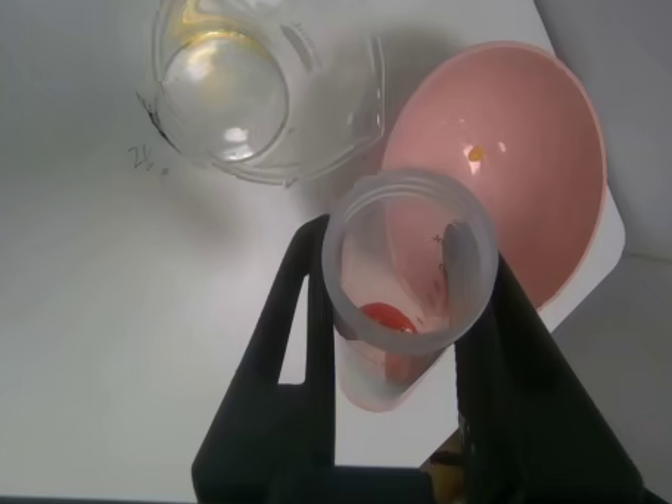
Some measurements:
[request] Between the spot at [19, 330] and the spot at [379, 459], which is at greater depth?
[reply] the spot at [379, 459]
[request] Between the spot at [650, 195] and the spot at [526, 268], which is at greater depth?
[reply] the spot at [650, 195]
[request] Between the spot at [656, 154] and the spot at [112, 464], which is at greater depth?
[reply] the spot at [656, 154]
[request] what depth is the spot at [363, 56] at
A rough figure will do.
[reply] ~284 mm
